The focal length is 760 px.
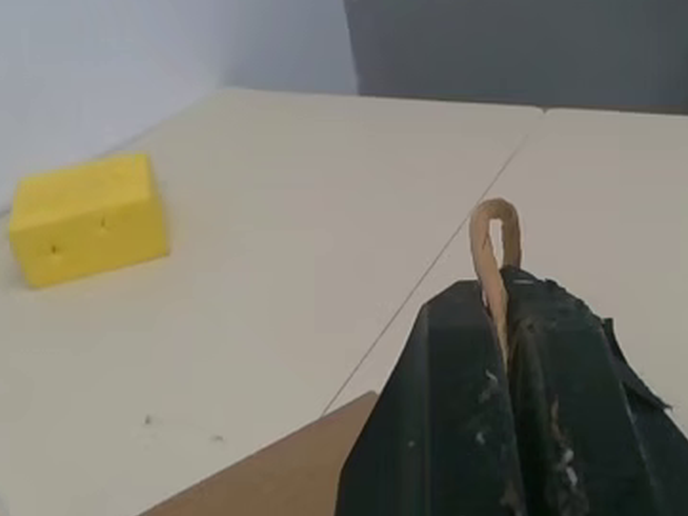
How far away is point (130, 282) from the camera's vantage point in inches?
21.82

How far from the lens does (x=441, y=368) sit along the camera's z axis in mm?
70

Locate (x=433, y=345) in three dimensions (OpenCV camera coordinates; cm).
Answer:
(0.9, 0.9, 7.3)

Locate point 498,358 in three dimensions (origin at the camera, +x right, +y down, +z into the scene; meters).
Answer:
(0.015, 0.010, 0.071)

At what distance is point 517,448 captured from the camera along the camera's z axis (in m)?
0.07

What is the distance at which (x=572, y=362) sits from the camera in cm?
6.8

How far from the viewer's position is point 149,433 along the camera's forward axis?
0.41 m

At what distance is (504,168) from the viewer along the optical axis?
623 mm

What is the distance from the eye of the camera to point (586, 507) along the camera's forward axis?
0.181ft

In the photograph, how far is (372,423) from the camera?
7.0 centimetres

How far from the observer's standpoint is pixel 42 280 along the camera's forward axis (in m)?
0.58

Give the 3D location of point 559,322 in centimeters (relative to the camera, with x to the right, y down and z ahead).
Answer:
(2.1, 0.7, 7.4)
